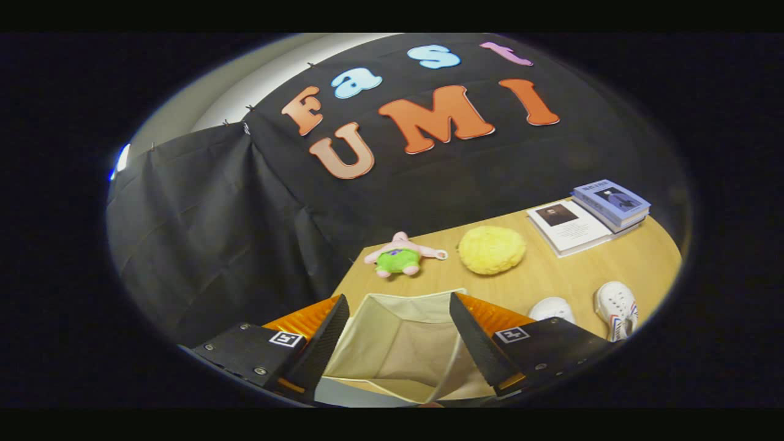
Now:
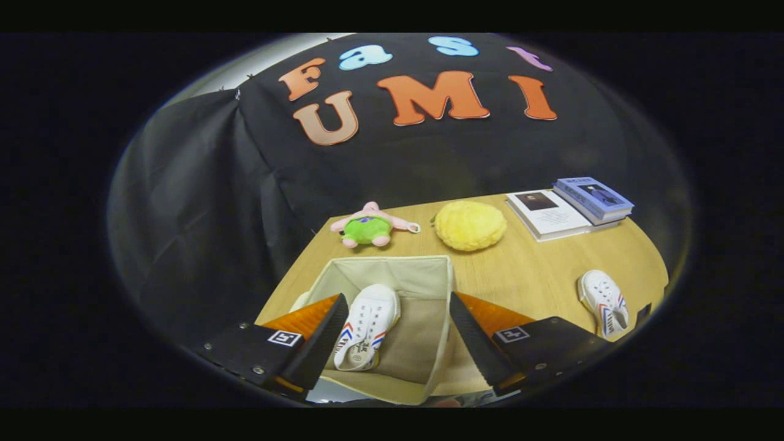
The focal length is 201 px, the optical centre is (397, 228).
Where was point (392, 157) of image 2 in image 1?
[413, 185]
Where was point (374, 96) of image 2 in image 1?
[380, 125]
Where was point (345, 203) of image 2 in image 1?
[376, 232]
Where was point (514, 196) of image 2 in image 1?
[534, 212]
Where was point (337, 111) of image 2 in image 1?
[349, 144]
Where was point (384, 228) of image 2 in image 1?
[413, 259]
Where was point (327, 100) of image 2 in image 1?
[337, 134]
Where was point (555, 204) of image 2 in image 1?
[575, 216]
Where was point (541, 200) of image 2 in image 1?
[561, 213]
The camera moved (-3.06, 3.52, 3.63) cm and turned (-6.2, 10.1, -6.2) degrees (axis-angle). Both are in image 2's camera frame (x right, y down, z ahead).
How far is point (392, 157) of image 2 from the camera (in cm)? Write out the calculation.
Match in image 1: (413, 185)
Lens distortion: too large to triangulate
Estimated depth ≈ 78.3 cm
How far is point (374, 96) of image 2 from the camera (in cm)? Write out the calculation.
Match in image 1: (380, 125)
Lens distortion: too large to triangulate
Estimated depth ≈ 62.6 cm
